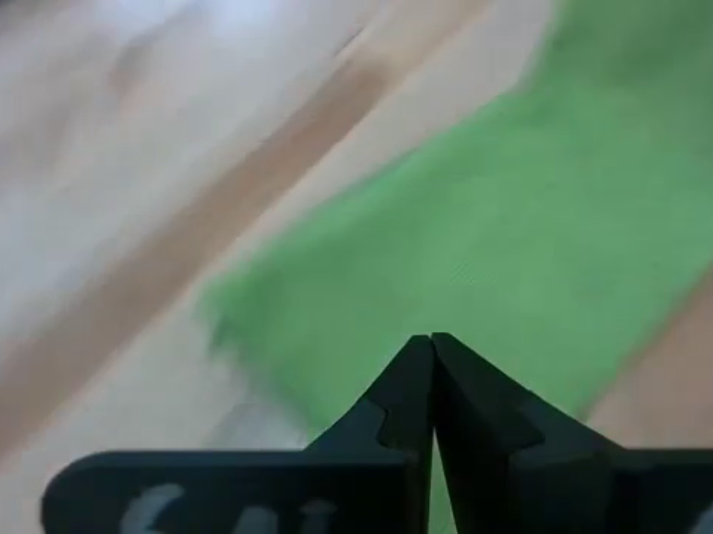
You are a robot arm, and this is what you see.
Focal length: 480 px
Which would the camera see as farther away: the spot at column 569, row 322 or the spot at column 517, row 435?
the spot at column 569, row 322
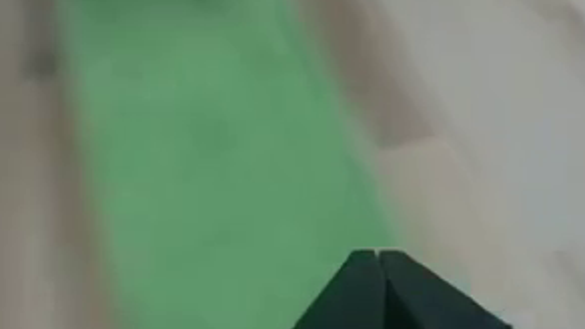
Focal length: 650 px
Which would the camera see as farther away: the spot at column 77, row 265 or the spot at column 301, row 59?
the spot at column 301, row 59
